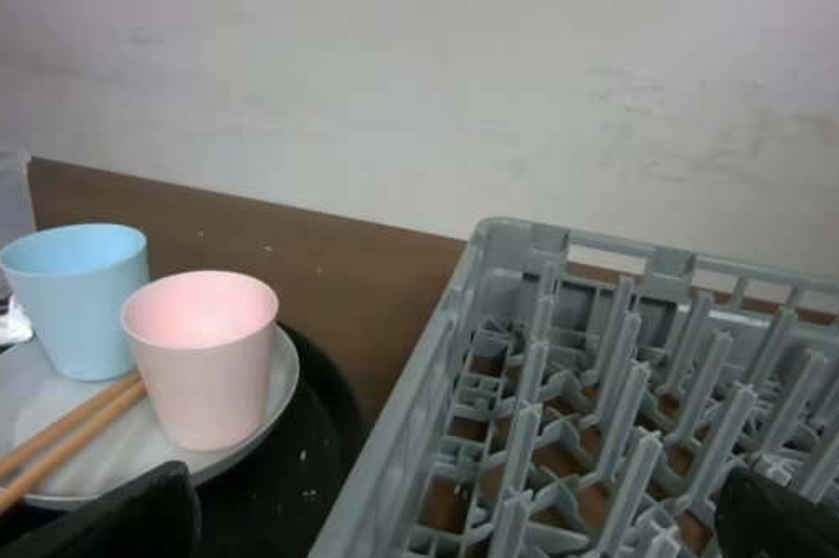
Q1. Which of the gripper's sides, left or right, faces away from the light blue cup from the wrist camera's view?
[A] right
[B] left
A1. [A]

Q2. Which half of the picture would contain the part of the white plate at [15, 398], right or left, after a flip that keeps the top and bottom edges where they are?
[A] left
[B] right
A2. [B]

